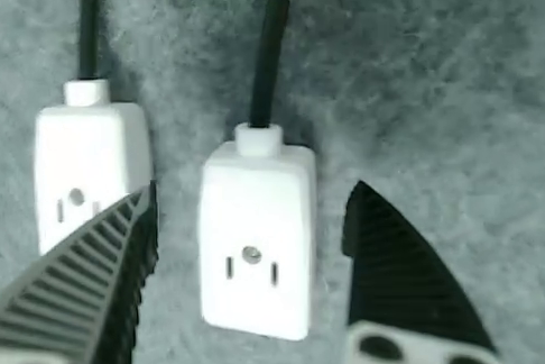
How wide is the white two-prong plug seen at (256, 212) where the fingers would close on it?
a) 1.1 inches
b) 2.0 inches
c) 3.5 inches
a
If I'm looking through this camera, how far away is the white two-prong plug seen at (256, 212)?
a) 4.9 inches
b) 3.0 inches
a
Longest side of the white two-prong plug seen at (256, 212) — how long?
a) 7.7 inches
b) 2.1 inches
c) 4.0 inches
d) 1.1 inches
b
